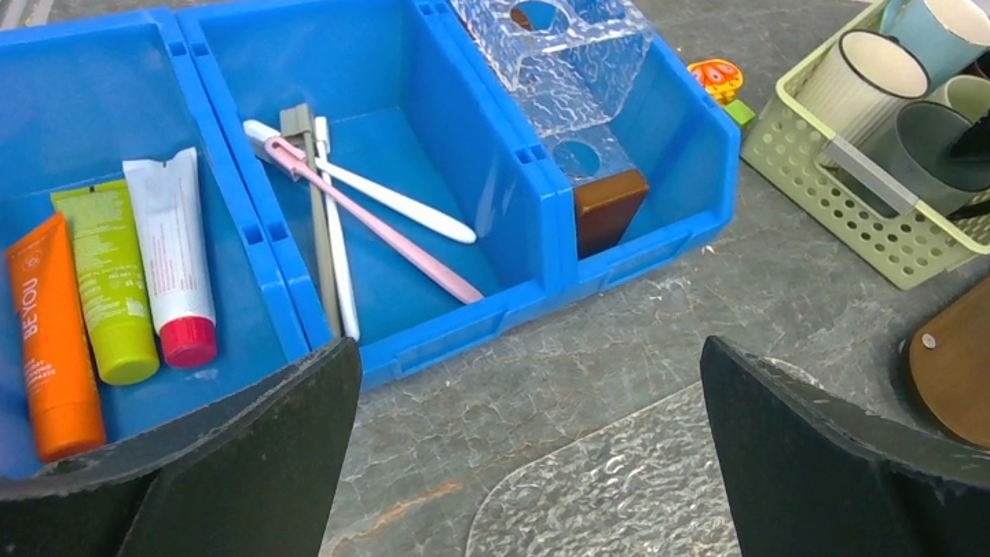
[request] Distance from the jaw tips to the green tube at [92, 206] along the approach axis? Tell me briefly.
[reply] About 0.195 m.
[request] Distance from the jaw tips to the pale green basket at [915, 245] along the approach axis? Tell me briefly.
[reply] About 0.239 m.
[request] Distance from the jaw tips to the blue bin at [76, 98] along the approach axis? Tell me briefly.
[reply] About 0.225 m.
[request] Is the target, the blue bin at [76, 98], left or right of where the fingers are? Tell me briefly.
[reply] Hmm, left.
[request] How far sideways must you move the gripper to be aligned with the green tube? Tell me briefly.
[reply] 0.280 m left, roughly.
[request] Is the pale green basket rightward of where the gripper currently is?
[reply] Yes
